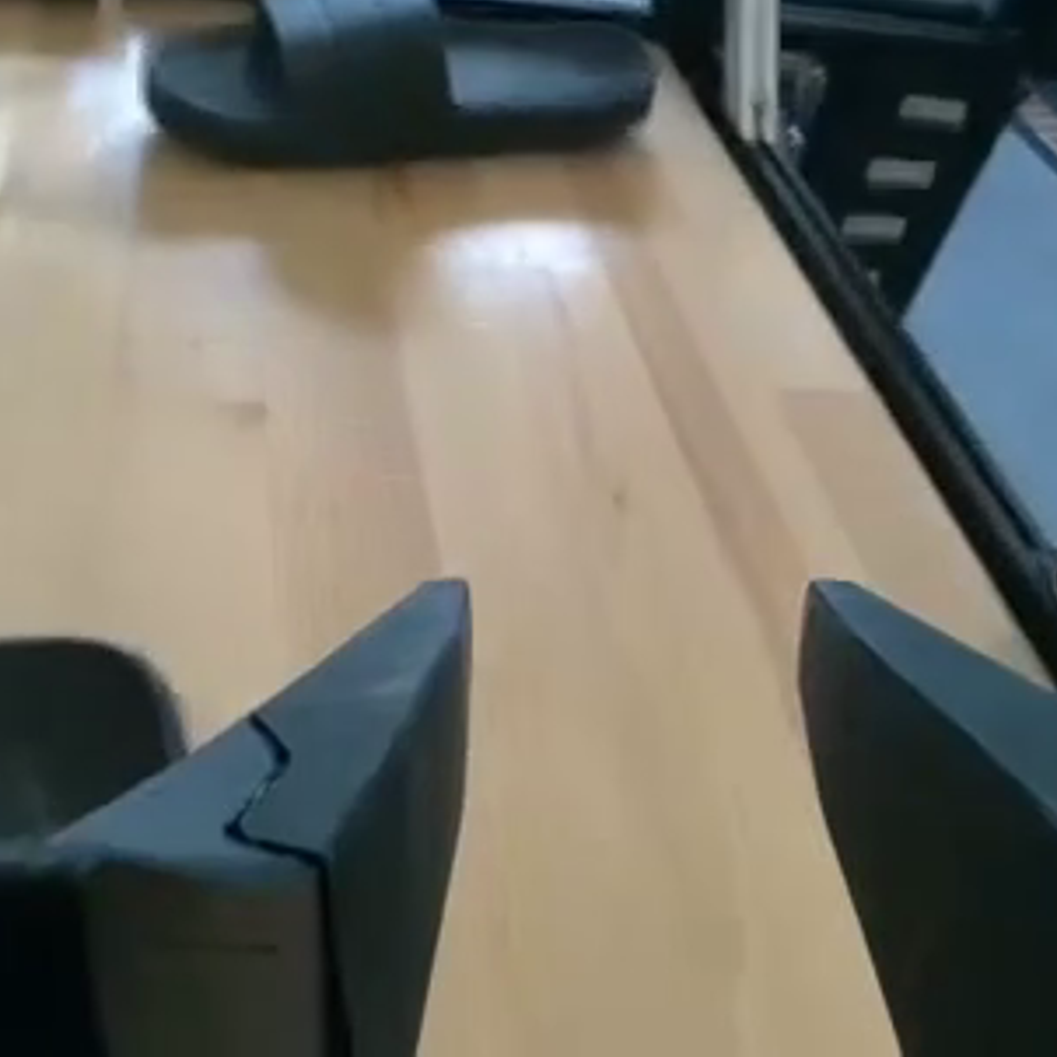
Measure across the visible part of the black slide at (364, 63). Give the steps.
Real size ~ 23.0 cm
Opposite edges: (152, 63), (652, 63)
Apparent size = 652 - 152 = 500 px
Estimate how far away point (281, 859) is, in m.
0.06
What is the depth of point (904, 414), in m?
0.43
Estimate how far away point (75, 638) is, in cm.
27.6
